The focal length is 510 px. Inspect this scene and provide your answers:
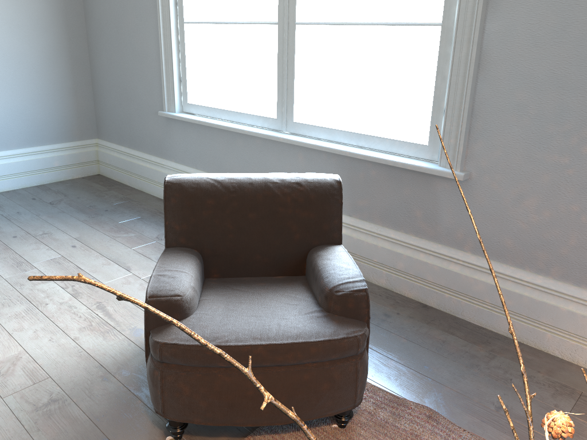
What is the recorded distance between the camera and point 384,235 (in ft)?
9.61

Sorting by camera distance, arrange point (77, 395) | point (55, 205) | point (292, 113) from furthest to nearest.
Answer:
1. point (55, 205)
2. point (292, 113)
3. point (77, 395)

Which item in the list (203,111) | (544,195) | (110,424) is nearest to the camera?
(110,424)

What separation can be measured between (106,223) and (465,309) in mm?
2668

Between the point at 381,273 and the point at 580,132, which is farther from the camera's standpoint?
the point at 381,273

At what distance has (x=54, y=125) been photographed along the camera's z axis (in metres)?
4.79

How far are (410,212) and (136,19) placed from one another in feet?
9.38

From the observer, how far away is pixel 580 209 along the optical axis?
7.24ft

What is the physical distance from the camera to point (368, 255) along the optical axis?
3.02 m

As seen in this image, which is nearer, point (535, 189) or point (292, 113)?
point (535, 189)

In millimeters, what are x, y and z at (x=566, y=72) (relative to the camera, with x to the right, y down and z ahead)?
(1140, -602, 2121)

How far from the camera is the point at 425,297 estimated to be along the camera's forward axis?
2817mm

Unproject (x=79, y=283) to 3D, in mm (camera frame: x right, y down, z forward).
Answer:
(-1248, 388, 2963)

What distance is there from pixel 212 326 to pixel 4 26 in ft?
12.8

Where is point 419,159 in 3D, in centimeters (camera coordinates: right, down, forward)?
(68, -31, 274)

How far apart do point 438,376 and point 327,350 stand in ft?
2.60

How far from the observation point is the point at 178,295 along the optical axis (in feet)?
5.81

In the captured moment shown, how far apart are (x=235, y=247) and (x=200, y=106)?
2012mm

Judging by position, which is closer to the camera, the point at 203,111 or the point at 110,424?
the point at 110,424

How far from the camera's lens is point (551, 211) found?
2.29 m

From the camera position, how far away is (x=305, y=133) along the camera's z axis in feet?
10.7

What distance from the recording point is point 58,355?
90.8 inches

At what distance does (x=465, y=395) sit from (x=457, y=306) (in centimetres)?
66
